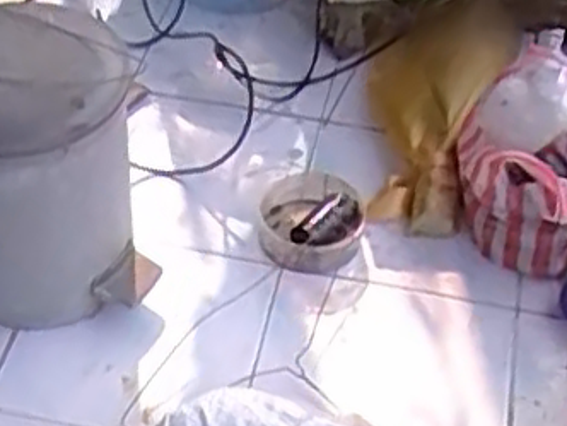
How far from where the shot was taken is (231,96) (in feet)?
5.10

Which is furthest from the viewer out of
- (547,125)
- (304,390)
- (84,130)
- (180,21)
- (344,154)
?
(180,21)

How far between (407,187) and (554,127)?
0.21 meters

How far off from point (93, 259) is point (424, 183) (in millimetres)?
465

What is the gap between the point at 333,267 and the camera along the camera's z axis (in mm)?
1342

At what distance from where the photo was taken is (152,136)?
167.6cm

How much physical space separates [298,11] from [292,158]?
0.30 m

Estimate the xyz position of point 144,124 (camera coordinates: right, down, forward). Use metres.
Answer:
(-0.224, -0.143, 1.669)

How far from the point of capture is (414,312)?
1.33 meters

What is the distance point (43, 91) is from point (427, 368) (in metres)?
0.57

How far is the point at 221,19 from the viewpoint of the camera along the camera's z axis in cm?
171.5

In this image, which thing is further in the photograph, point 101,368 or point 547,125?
point 547,125

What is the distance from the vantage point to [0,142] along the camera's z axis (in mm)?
1076

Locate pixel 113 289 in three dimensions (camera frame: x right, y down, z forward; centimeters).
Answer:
(-21.1, 9.5, 127.3)

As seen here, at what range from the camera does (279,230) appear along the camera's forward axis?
140.5cm

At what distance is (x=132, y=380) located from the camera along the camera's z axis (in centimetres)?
122.8

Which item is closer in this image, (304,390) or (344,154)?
(304,390)

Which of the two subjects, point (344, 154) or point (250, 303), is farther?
point (344, 154)

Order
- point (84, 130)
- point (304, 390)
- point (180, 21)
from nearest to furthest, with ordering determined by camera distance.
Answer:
1. point (84, 130)
2. point (304, 390)
3. point (180, 21)

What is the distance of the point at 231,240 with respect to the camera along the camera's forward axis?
4.555 feet

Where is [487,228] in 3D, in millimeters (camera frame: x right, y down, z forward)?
(261, 21, 1364)

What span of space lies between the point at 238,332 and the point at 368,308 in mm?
176

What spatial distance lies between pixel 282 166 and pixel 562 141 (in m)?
0.42
